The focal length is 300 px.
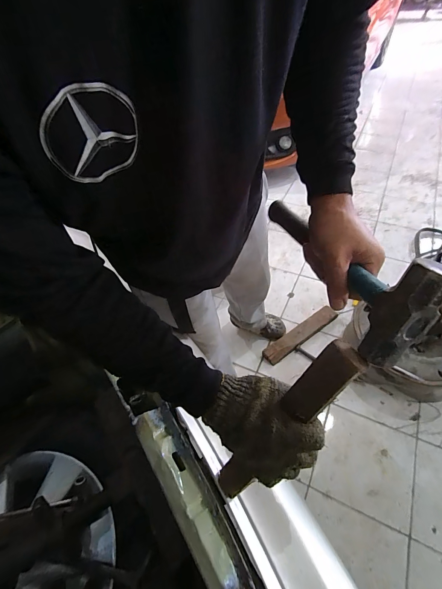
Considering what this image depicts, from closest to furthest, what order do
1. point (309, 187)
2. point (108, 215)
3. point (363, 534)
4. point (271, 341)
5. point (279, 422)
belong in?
1. point (108, 215)
2. point (279, 422)
3. point (309, 187)
4. point (363, 534)
5. point (271, 341)

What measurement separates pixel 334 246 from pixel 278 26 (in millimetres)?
200

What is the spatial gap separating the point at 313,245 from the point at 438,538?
1.147 metres

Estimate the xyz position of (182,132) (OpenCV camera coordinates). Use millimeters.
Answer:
(-31, -130, 240)

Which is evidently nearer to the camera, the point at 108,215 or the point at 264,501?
the point at 108,215

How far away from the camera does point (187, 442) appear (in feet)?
1.539

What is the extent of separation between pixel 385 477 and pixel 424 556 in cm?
21.1

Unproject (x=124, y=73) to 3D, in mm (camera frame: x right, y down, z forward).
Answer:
(-63, -145, 195)

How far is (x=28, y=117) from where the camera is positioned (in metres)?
0.187

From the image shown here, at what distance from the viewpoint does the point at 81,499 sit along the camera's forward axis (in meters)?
0.596

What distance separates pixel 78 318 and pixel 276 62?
0.951ft

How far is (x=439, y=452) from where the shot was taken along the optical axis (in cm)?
107.3

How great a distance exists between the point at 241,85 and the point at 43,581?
82.1 cm

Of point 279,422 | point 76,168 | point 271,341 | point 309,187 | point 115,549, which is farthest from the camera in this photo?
point 271,341

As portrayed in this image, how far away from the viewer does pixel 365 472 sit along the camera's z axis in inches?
41.03

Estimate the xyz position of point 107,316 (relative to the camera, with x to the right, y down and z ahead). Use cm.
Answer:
(-12.1, 2.4, 31.9)

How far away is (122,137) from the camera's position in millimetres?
229

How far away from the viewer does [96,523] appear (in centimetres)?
57.1

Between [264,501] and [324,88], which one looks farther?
[264,501]

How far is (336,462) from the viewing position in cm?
106.1

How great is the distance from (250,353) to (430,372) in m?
0.676

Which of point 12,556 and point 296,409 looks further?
point 12,556

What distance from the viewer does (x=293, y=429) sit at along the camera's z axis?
321 millimetres
